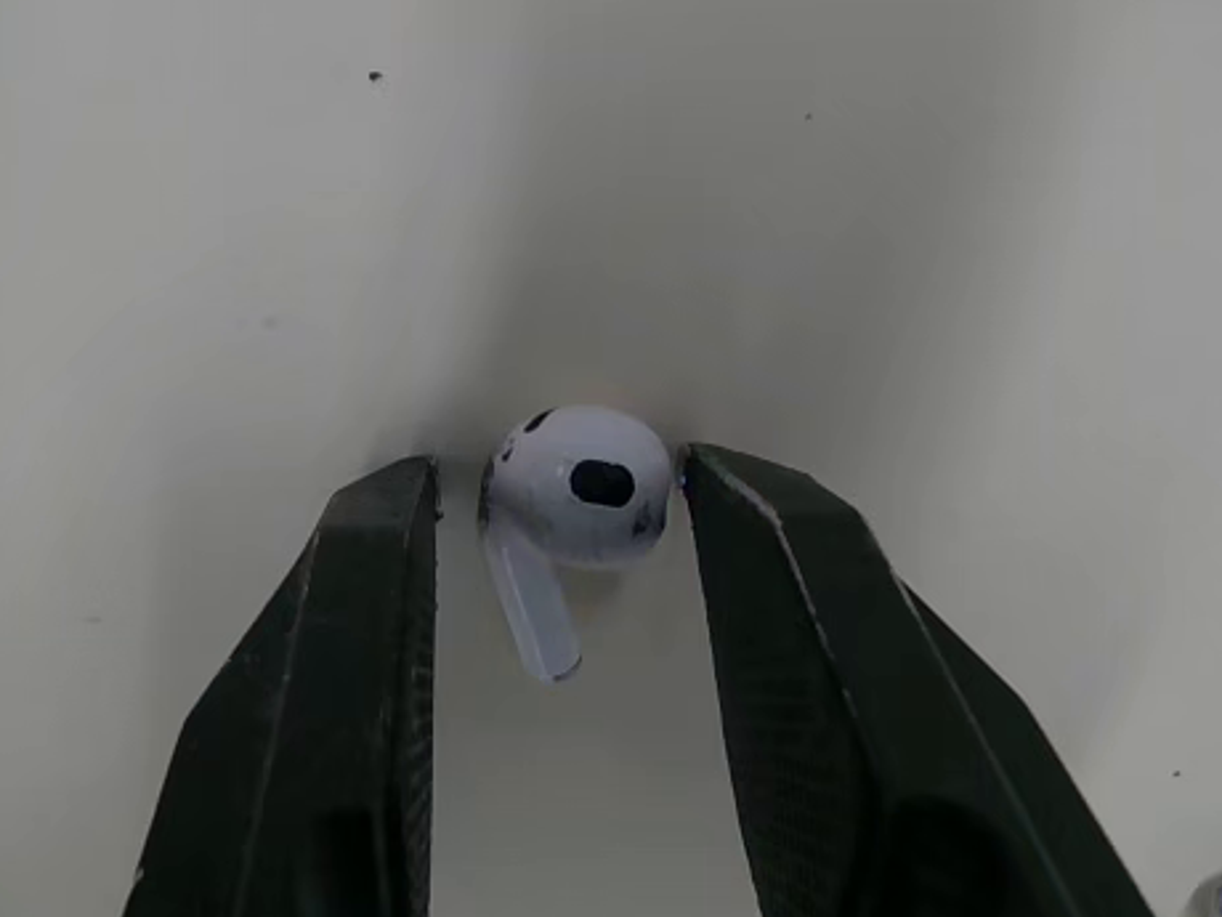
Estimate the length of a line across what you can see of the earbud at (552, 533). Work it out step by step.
Actual span ≈ 2.2 cm
Edges: (504, 610), (626, 416)
Span in pixels = √((626 − 504)² + (610 − 416)²) = 229 px
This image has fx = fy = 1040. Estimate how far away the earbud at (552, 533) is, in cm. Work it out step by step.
Depth = focal length × actual span ÷ span in pixels = 1040 × 2.2 ÷ 229 = 10.0 cm
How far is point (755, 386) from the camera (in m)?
0.10
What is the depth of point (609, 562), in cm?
9.4
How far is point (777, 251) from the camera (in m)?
0.09
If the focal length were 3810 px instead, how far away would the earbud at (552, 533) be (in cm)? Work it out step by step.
Depth = focal length × actual span ÷ span in pixels = 3810 × 2.2 ÷ 229 = 36.6 cm
